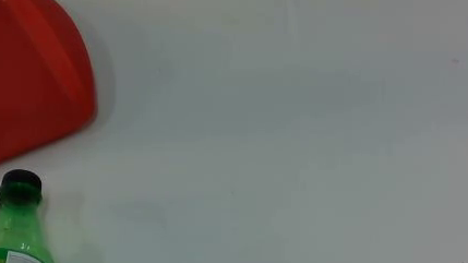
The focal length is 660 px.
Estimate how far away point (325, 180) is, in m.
0.517
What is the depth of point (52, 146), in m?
0.565
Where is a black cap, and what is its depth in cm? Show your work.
Location: (19, 175)
Endpoints: (3, 175), (40, 182)
Size in pixels = sqrt((40 - 3)**2 + (182 - 175)**2) = 38 px
Real size ~ 2.7 cm
Distance = focal length * real size / size in pixels = 660 * 2.7 / 38 = 46.9 cm
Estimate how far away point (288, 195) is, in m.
0.510
